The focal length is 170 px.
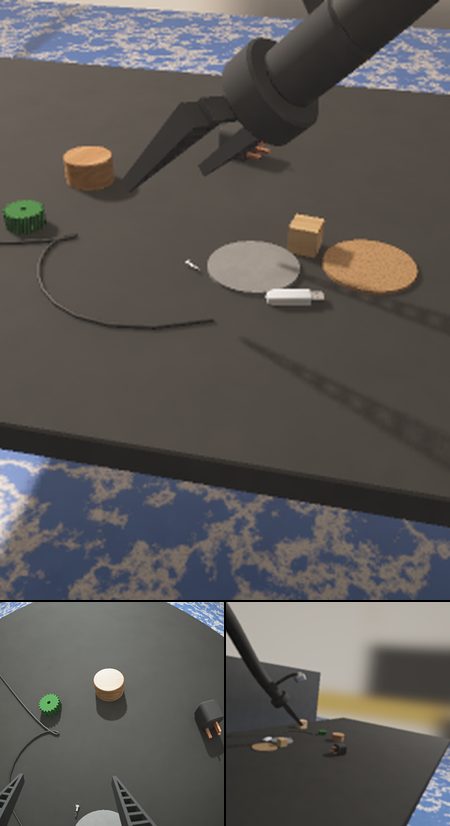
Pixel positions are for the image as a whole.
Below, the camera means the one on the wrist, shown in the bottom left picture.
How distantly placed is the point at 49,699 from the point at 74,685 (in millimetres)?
63

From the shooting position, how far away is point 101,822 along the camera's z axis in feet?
0.689

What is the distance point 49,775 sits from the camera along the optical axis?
249mm

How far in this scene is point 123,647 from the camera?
395mm

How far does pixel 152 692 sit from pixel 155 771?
0.150m

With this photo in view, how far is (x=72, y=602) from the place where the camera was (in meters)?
0.564

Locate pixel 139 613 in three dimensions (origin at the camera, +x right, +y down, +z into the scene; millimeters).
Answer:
(102, -322, 488)

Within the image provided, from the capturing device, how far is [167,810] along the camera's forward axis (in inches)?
8.67

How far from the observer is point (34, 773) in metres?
0.249

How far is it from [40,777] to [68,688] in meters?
0.184

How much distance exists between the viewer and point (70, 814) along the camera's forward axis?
21.8 cm

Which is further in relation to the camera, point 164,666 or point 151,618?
point 151,618

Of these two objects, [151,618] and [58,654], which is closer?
[58,654]

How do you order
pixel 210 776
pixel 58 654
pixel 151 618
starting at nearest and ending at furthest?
pixel 210 776, pixel 58 654, pixel 151 618

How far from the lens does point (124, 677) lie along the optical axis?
0.346 metres

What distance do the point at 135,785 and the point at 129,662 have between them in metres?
0.256

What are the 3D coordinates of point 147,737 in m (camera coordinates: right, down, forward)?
(0.059, 0.039, 0.280)

